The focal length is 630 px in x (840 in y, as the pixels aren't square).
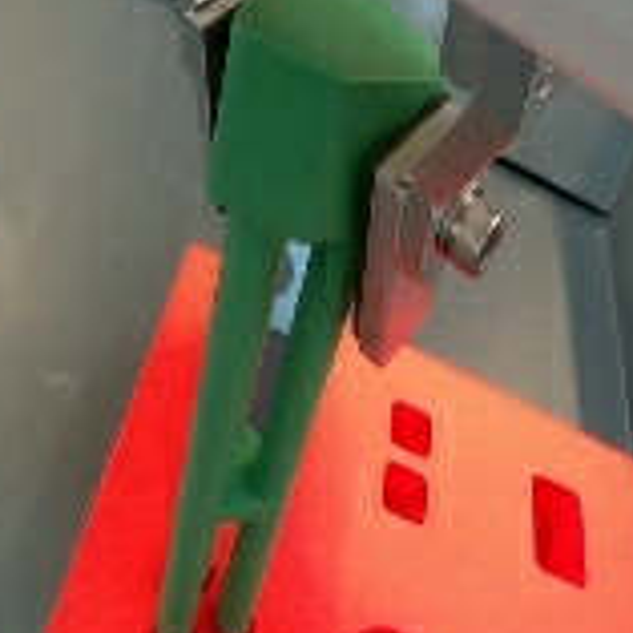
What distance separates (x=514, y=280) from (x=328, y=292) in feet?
1.03

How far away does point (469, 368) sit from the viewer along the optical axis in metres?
0.37

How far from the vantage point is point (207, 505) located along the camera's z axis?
0.531ft

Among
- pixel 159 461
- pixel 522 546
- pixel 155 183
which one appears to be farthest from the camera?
pixel 155 183

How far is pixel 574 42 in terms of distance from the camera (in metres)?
0.07

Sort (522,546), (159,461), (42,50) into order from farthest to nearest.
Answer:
(42,50)
(522,546)
(159,461)

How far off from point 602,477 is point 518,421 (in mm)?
43

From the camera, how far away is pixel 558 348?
40.6 cm

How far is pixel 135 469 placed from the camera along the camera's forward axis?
223 millimetres

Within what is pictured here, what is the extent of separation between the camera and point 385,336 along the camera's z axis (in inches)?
5.19

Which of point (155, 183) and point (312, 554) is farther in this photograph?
point (155, 183)

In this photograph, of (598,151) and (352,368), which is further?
(598,151)

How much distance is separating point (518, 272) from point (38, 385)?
0.30 m

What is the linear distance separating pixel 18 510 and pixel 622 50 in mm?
254

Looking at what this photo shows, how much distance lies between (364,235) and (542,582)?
17.4 cm

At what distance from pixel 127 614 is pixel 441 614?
0.374ft

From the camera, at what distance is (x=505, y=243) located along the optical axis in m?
0.44

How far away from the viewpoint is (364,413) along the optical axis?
0.878ft

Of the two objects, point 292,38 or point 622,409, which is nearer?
point 292,38

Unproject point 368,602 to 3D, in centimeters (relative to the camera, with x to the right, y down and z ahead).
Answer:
(1.9, 7.8, 22.5)

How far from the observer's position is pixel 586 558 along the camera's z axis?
0.27 meters

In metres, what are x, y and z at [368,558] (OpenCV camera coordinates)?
(0.020, 0.068, 0.234)

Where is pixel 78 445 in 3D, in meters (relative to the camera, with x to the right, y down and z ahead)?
(-0.106, 0.043, 0.274)
